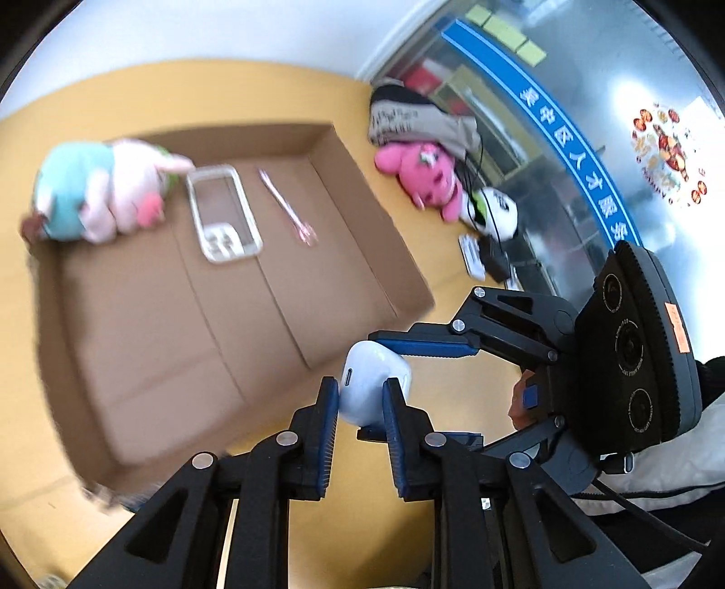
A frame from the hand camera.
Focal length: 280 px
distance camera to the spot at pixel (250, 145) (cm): 34
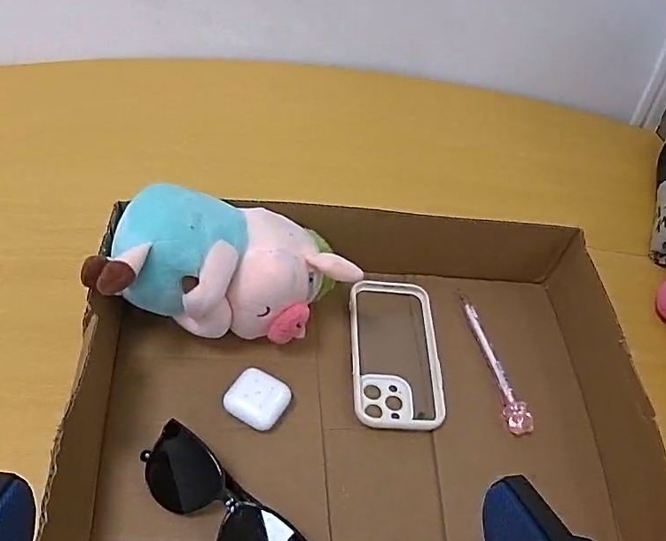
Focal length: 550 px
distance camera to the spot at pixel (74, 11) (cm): 72
